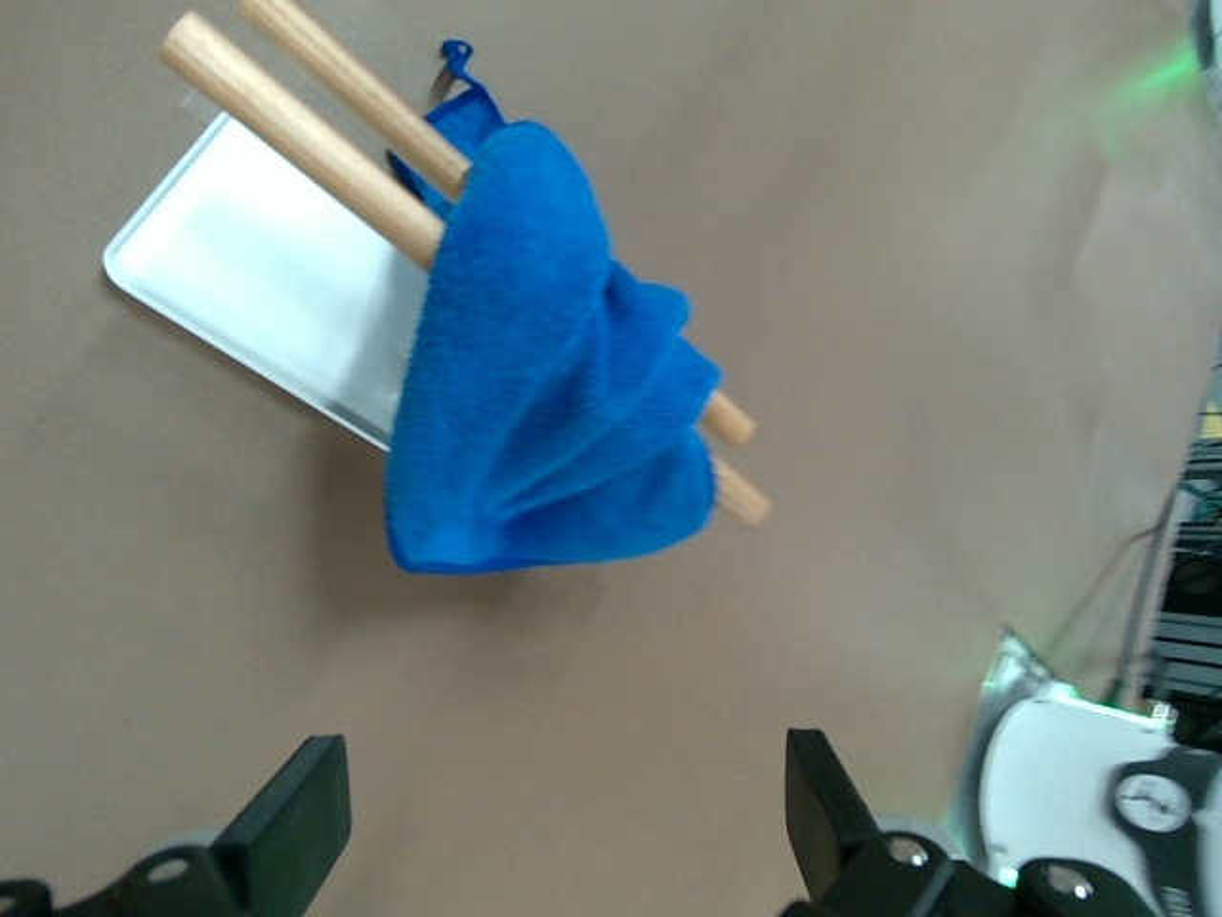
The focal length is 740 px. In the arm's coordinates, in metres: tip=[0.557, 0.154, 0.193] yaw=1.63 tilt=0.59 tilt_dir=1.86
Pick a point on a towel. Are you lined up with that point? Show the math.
Towel: pixel (543, 402)
Where the gripper would land: (357, 625)
Offset right in the image ≈ 0.029 m
Offset up in the image ≈ 0.086 m
Image right, in the arm's axes = (cos(yaw), sin(yaw)) = (cos(1.63), sin(1.63)) = (-0.059, 0.998)
Image up, in the arm's axes = (-sin(yaw), cos(yaw)) = (-0.998, -0.059)
Move = offset right × image right + offset up × image up = 0.029 × (-0.059, 0.998) + 0.086 × (-0.998, -0.059) = (-0.088, 0.024) m
New position = tip + move = (0.557, 0.154) + (-0.088, 0.024) = (0.469, 0.178) m
Length of the move = √((-0.088)² + 0.024²) = 0.091 m
Lined up (within 0.02 m)? 0.091 ≥ 0.02, so no
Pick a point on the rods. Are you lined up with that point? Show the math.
Rods: pixel (289, 117)
Where the gripper would land: (357, 625)
Offset right in the image ≈ -0.049 m
Offset up in the image ≈ 0.158 m
Image right, in the arm's axes = (cos(yaw), sin(yaw)) = (cos(1.63), sin(1.63)) = (-0.059, 0.998)
Image up, in the arm's axes = (-sin(yaw), cos(yaw)) = (-0.998, -0.059)
Move = offset right × image right + offset up × image up = -0.049 × (-0.059, 0.998) + 0.158 × (-0.998, -0.059) = (-0.155, -0.058) m
New position = tip + move = (0.557, 0.154) + (-0.155, -0.058) = (0.402, 0.096) m
Length of the move = √((-0.155)² + (-0.058)²) = 0.165 m
Lined up (within 0.02 m)? 0.165 ≥ 0.02, so no
